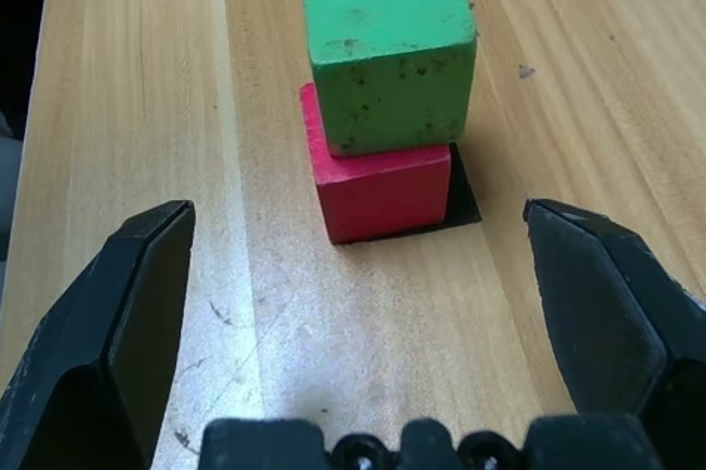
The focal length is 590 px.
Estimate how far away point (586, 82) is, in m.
0.218
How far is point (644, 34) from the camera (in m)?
0.226
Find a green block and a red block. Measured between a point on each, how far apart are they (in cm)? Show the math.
Green block: at (390, 27), depth ≈ 13.8 cm
Red block: at (390, 192), depth ≈ 17.4 cm
Offset in the image plane ≈ 3.9 cm
Depth offset = 17.4 - 13.8 = 3.6 cm
Straight-line distance = √(offset in the image plane² + depth offset²) = √(3.9² + 3.6²) = 5.3 cm
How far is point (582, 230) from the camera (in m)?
0.098
